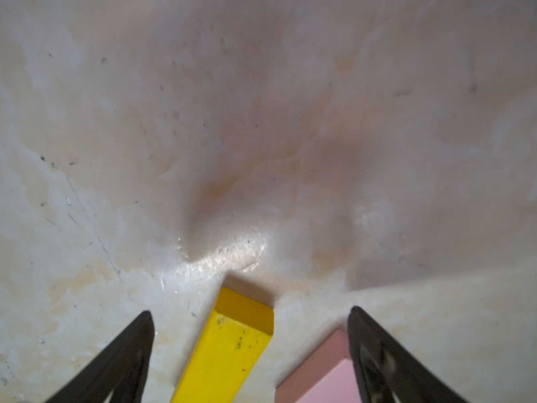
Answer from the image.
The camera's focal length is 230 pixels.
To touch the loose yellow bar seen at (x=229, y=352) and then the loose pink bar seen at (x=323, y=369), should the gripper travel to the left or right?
right
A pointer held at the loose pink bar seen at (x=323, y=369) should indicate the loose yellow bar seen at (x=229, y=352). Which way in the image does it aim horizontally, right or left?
left
